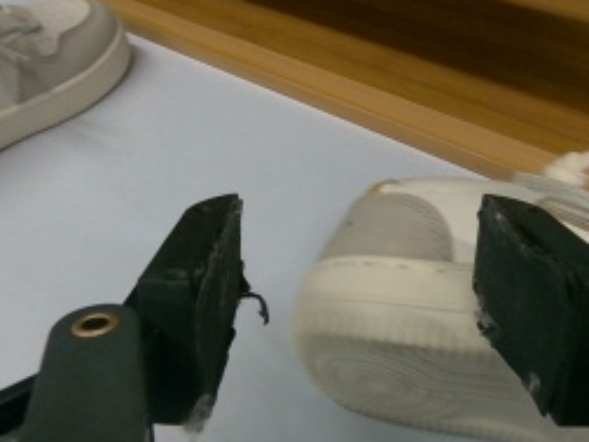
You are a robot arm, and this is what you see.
(1) What depth would a depth sensor at the camera report for the point at (80, 19)?
A: 91 mm
B: 258 mm
C: 153 mm
D: 433 mm
Solution: B: 258 mm
(2) Camera-to-point at (342, 134) range?
A: 150 mm
B: 247 mm
Solution: B: 247 mm
(3) Which of these is closer to the viewer: the point at (475, 136) or the point at (223, 225)?
A: the point at (223, 225)
B: the point at (475, 136)
Solution: A: the point at (223, 225)
(4) Of the point at (566, 235) and the point at (370, 417), which is a longer way from the camera?
A: the point at (370, 417)
B: the point at (566, 235)
Solution: A: the point at (370, 417)
(5) What depth would a depth sensor at the camera report for the point at (52, 10)?
A: 257 mm
B: 558 mm
Solution: A: 257 mm
